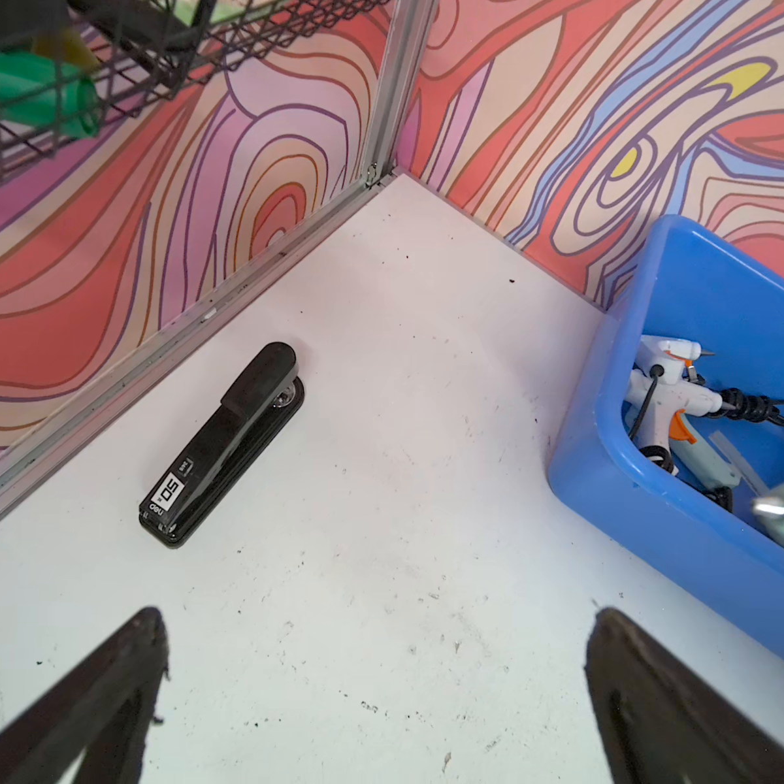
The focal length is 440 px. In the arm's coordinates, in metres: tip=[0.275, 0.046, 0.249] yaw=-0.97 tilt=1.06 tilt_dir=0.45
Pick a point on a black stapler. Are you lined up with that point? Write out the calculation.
Black stapler: at (221, 448)
Where the gripper would land if it went straight down: (283, 667)
Gap right in the image ≈ -0.059 m
Gap up in the image ≈ 0.117 m
Image right, in the arm's axes = (cos(yaw), sin(yaw)) = (cos(-0.97), sin(-0.97)) = (0.565, -0.825)
Image up, in the arm's axes = (-sin(yaw), cos(yaw)) = (0.825, 0.565)
Move = gap right × image right + gap up × image up = -0.059 × (0.565, -0.825) + 0.117 × (0.825, 0.565) = (0.063, 0.115) m
Target = tip + move = (0.275, 0.046) + (0.063, 0.115) = (0.338, 0.161) m
Distance to move = √(0.063² + 0.115²) = 0.131 m
Lined up (within 0.02 m)? 0.131 ≥ 0.02, so no
